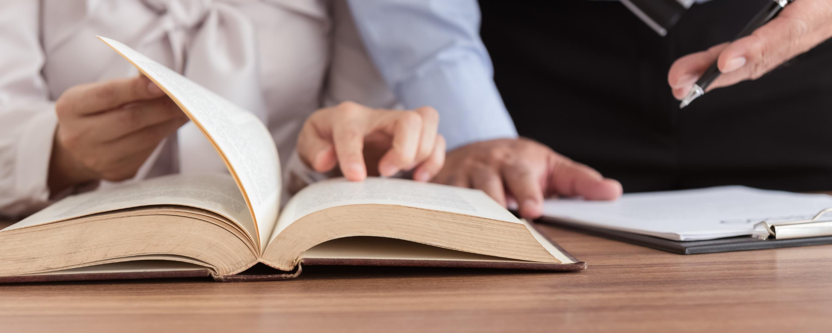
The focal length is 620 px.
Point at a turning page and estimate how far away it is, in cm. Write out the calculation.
Position in the image: (225, 136)
Endpoints: (102, 37), (280, 201)
Span in the image = sqrt((280 - 102)^2 + (201 - 37)^2) = 242 px
True span: about 14.5 cm
Distance = focal length * true span / span in the image = 620 * 14.5 / 242 = 37.1 cm
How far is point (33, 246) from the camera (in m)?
0.355
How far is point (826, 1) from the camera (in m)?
0.488
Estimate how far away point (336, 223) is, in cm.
35.7
